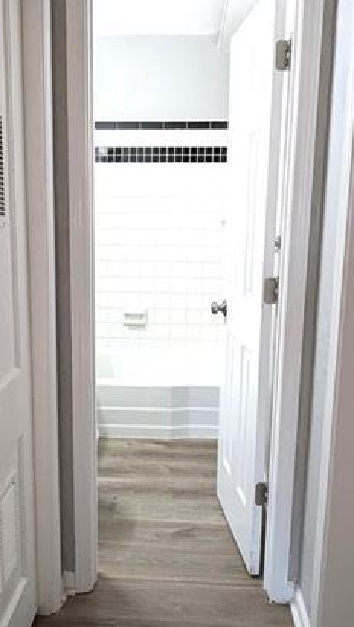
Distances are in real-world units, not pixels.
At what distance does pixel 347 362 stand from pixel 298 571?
85 centimetres

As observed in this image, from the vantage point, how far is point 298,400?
5.60ft

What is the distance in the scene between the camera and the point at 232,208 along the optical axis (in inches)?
87.1

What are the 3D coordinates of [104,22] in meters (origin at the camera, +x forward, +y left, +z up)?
(3.04, 0.44, 1.73)

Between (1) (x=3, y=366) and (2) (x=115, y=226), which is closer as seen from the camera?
(1) (x=3, y=366)

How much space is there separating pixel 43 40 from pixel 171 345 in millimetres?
2504

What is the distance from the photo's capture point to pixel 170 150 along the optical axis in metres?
3.49

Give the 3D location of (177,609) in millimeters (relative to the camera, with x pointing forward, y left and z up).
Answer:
(1782, 2, -1012)

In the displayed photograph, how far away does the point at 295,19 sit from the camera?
61.2 inches

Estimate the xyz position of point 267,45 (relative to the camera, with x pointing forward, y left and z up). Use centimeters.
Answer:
(173, -29, 89)

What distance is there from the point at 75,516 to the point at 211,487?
0.97 metres

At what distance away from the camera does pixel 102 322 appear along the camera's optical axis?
11.9 feet

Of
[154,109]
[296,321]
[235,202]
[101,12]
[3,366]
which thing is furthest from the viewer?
[154,109]

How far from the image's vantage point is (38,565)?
5.50ft

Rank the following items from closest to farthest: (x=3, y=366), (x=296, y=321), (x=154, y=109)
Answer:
(x=3, y=366)
(x=296, y=321)
(x=154, y=109)

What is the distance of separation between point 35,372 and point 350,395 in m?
0.90

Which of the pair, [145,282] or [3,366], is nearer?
[3,366]

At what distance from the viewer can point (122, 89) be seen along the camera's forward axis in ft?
11.1

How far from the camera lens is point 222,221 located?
3.56 metres

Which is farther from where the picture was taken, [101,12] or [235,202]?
[101,12]

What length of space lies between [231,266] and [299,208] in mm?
648

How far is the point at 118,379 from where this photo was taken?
352cm

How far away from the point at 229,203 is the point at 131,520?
145cm
